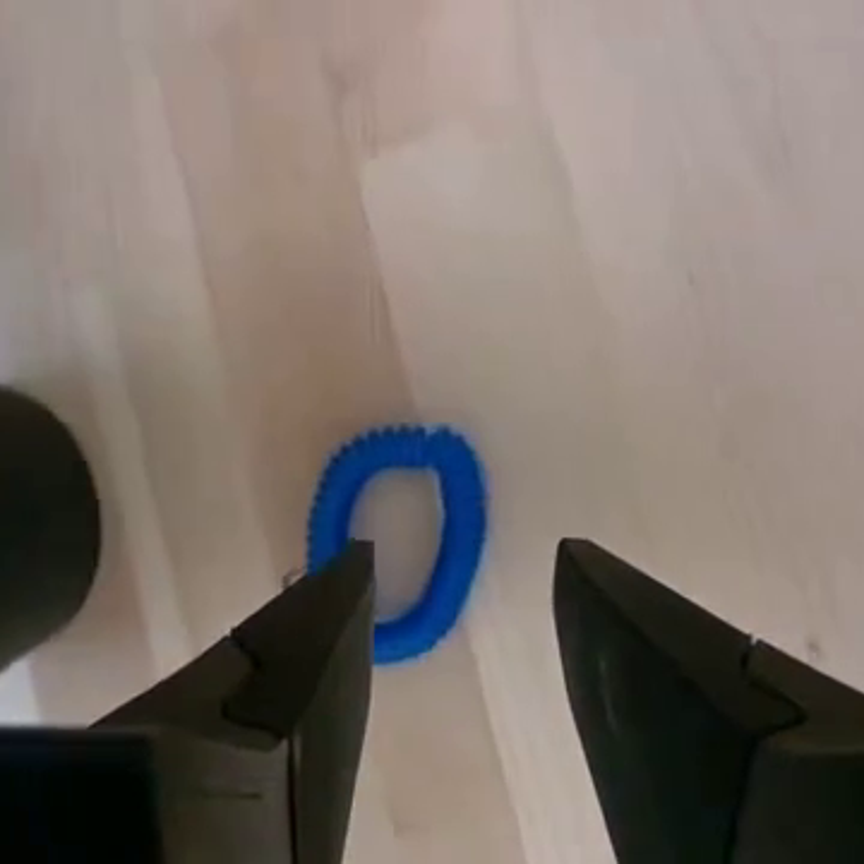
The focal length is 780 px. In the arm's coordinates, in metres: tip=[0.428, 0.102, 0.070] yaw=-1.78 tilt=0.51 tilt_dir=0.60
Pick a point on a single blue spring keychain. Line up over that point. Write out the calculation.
Single blue spring keychain: at (399, 541)
Going straight down, the gripper lands at: (567, 520)
Gap right in the image ~ -0.041 m
Gap up in the image ~ -0.007 m
Image right, in the arm's axes = (cos(yaw), sin(yaw)) = (cos(-1.78), sin(-1.78)) = (-0.208, -0.978)
Image up, in the arm's axes = (-sin(yaw), cos(yaw)) = (0.978, -0.208)
Move = gap right * image right + gap up * image up = -0.041 * (-0.208, -0.978) + (-0.007) * (0.978, -0.208) = (0.002, 0.042) m
Goal = tip + move = (0.428, 0.102) + (0.002, 0.042) = (0.430, 0.144) m
Length of the move = sqrt(0.002**2 + 0.042**2) = 0.042 m
Lined up before moving (within 0.02 m)? 0.042 >= 0.02, so no
